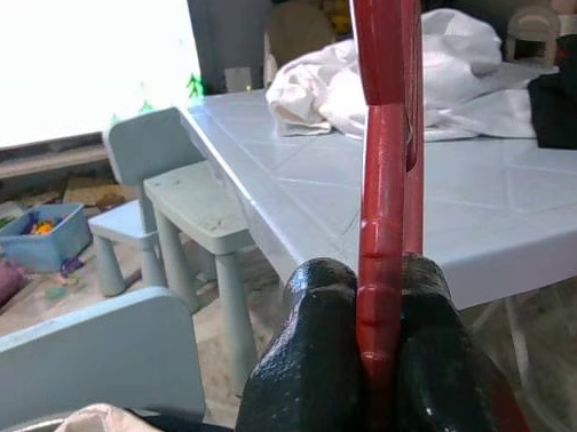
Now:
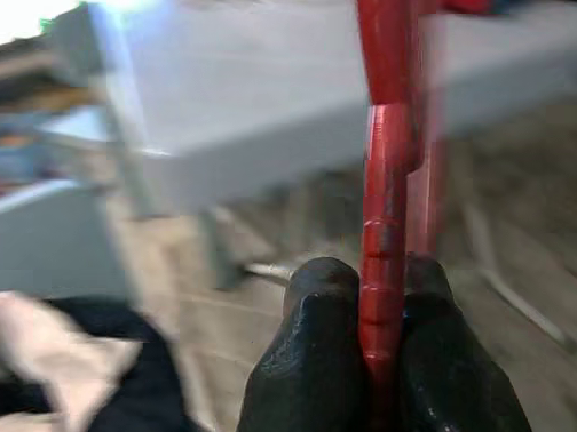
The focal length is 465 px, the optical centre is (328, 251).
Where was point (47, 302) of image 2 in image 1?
[144, 419]
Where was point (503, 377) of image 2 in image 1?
on the gripper
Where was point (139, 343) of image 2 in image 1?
out of view
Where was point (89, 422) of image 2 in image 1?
out of view
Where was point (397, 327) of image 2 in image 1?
on the gripper
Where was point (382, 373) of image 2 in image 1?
on the gripper
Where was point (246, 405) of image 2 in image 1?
on the gripper
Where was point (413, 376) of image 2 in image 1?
on the gripper
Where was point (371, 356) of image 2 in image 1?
on the gripper
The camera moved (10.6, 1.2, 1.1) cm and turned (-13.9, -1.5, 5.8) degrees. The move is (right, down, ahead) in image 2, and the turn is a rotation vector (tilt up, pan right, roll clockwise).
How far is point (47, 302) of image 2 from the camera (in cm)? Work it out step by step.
Match in image 1: (144, 419)
Lens distortion: small
Corrected for the turn = (144, 419) rotated by (13.9, 1.5, -5.8) degrees = (179, 314)
Disparity in x = 179 − 47 = 132 px
Pixels from centre = 179 − 328 = -149 px
Depth = (focal length × move right − pixels from centre × move ahead) / disparity = (465 × 10.6 − (-149) × 1.1) / 132 = (4929 − (-163.9)) / 132 = 5092.9 / 132 = 38.6 cm
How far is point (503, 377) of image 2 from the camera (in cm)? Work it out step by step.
Match in image 1: it moves with the camera, so can't triangulate
Depth by eye ≈ 6.2 cm
